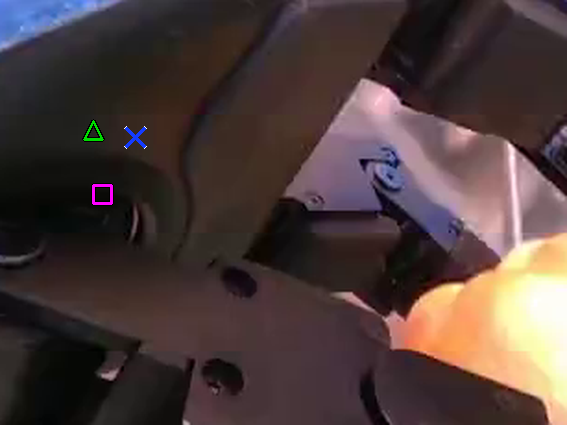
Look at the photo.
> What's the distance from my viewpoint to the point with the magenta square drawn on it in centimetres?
7 cm
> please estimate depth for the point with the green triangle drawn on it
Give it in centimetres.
6 cm
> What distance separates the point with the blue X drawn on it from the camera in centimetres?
7 cm
